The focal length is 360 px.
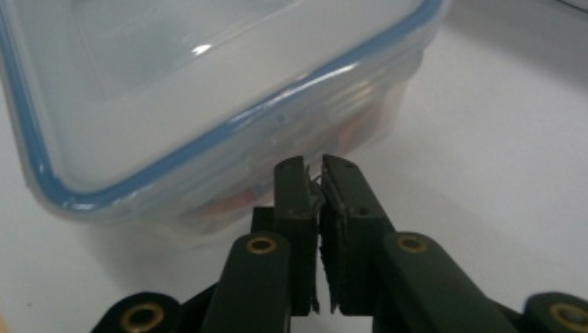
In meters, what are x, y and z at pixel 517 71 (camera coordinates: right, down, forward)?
(0.098, -0.042, 0.162)

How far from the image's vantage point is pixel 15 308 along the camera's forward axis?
0.14m

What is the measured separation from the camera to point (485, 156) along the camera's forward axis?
14.8 cm

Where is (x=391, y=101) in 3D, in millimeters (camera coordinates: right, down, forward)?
(43, -29, 163)

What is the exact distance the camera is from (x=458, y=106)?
0.16 meters

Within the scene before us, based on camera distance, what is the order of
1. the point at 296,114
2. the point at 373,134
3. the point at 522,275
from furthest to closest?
1. the point at 373,134
2. the point at 522,275
3. the point at 296,114

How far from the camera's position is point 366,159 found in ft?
0.50

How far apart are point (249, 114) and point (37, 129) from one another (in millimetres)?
57

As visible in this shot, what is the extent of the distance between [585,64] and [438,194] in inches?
3.53

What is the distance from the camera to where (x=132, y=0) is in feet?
0.65

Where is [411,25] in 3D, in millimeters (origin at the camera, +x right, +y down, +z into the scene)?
(30, -36, 94)

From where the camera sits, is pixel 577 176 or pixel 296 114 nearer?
pixel 296 114

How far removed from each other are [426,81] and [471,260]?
0.08 metres

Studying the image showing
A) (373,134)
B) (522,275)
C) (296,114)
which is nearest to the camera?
(296,114)

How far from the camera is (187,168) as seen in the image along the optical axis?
8.7 centimetres

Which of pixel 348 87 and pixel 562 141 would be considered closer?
pixel 348 87

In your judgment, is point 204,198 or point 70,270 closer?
point 204,198

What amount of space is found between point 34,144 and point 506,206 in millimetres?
156

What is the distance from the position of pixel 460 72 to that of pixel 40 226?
20.1cm

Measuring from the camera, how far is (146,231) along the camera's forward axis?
5.98 inches

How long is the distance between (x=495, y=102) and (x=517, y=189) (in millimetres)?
40

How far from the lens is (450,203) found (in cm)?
14.2

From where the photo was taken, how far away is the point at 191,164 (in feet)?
0.28
